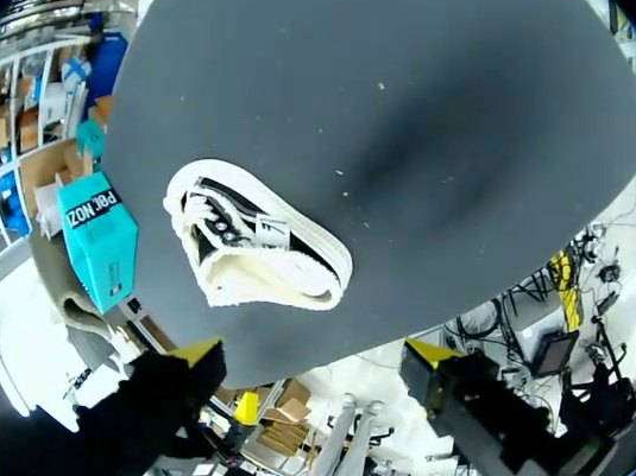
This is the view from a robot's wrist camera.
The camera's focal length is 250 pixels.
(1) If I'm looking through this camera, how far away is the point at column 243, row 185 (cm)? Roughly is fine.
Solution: roughly 27 centimeters
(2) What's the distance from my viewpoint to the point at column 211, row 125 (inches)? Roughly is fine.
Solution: roughly 11 inches
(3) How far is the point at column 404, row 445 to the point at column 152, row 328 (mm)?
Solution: roughly 2709 millimeters
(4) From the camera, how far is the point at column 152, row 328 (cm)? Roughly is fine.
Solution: roughly 117 centimeters
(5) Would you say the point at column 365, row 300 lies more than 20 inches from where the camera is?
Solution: no
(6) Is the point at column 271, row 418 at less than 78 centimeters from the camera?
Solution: no
